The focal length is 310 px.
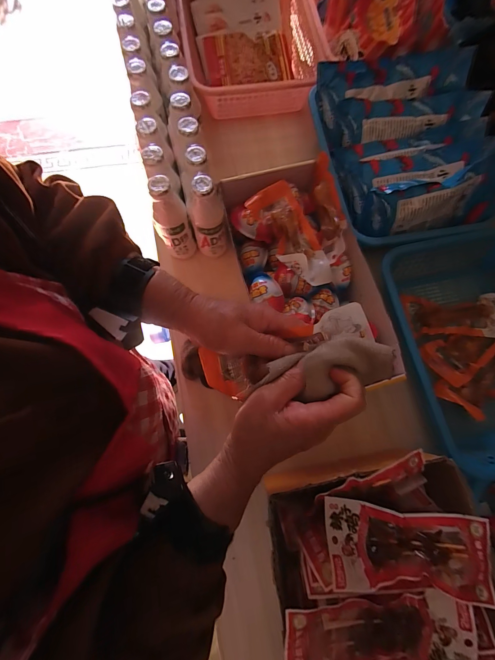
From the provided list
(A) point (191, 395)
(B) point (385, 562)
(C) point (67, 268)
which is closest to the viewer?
(C) point (67, 268)

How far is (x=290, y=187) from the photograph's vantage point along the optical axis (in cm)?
48.1

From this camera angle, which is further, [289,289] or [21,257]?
[289,289]

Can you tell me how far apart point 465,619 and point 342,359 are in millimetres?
303

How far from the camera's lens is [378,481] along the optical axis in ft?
1.145

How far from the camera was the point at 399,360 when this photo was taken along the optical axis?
40.8 centimetres

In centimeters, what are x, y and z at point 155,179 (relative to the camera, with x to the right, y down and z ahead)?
(-12.1, -19.9, 41.3)

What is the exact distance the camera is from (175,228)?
0.461m

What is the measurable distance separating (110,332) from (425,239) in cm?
46.1

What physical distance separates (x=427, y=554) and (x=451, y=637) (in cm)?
8.1

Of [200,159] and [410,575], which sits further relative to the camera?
[200,159]

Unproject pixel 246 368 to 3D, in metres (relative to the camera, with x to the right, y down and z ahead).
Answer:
(-0.001, 0.042, 0.323)

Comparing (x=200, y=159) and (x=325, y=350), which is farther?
(x=200, y=159)

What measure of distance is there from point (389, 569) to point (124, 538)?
0.907ft

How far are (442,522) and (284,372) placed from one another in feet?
0.825

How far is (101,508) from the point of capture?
222 millimetres

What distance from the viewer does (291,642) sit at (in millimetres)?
298

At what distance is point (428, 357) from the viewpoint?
19.07 inches

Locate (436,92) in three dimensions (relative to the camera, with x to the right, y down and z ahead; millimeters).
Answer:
(326, -408, 530)

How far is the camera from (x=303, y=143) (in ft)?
1.996

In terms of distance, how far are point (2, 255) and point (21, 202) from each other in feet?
0.189

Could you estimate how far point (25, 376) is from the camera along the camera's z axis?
184 mm

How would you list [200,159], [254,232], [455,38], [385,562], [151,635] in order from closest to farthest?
[151,635] < [385,562] < [200,159] < [254,232] < [455,38]
